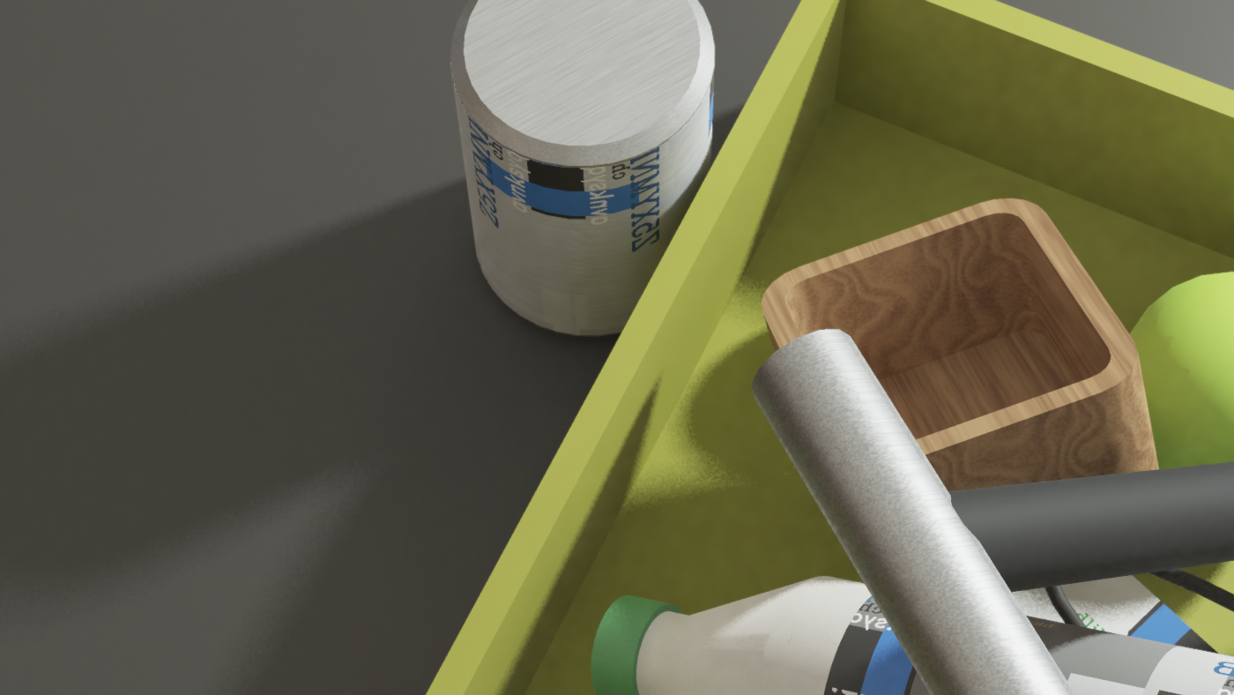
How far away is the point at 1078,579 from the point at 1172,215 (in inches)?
8.68

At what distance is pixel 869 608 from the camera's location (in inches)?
24.34

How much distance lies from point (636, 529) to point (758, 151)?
0.388 ft

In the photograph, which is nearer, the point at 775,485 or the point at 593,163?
the point at 593,163

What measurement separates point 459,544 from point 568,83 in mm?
148

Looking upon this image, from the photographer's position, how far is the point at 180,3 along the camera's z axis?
0.824m

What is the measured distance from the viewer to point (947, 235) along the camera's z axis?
0.694 metres

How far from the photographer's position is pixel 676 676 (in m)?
0.643

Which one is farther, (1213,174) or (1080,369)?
(1213,174)

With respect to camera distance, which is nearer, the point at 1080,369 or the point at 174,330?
the point at 1080,369

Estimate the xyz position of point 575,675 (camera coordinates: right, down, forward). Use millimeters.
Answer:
(-12, 95, 712)

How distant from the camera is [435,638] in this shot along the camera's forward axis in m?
0.721

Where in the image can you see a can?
(581, 147)

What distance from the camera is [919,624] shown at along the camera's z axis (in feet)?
1.754

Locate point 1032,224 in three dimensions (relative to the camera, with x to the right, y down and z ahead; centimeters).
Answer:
(11.6, -3.4, 68.4)

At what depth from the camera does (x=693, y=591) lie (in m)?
0.723

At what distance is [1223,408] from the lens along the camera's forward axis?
0.677m

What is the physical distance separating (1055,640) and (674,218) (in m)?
0.185
